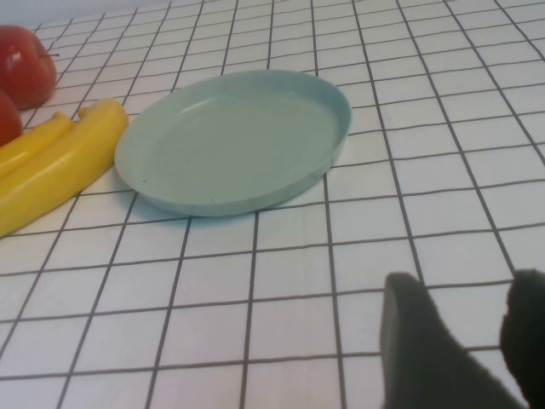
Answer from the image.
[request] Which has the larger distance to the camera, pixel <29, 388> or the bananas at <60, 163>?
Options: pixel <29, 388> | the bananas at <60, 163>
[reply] the bananas at <60, 163>
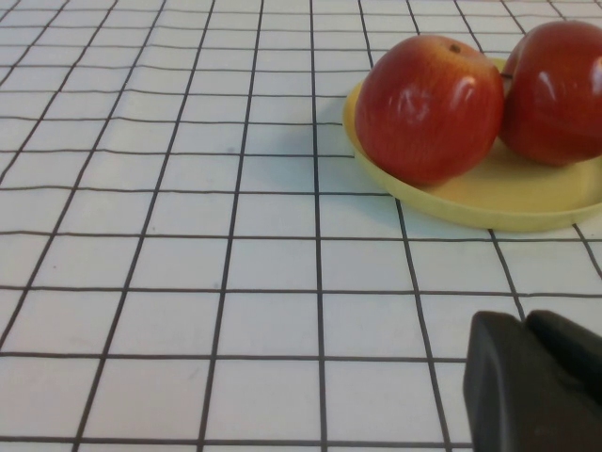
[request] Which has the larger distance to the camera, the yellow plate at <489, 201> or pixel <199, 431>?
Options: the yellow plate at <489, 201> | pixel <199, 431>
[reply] the yellow plate at <489, 201>
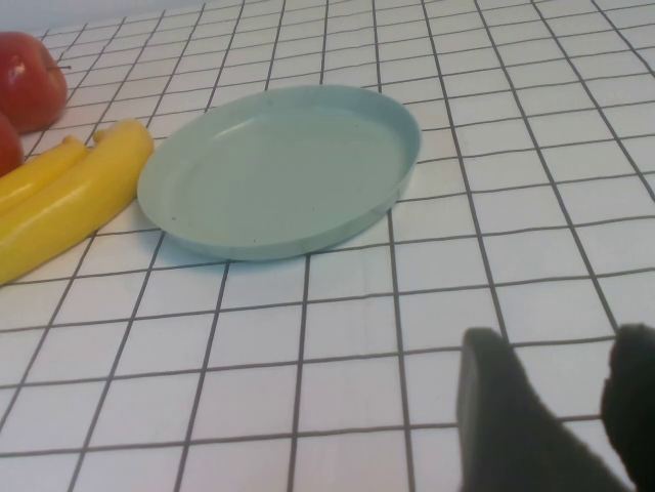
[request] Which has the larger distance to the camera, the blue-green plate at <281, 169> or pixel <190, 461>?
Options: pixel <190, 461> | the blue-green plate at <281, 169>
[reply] the blue-green plate at <281, 169>
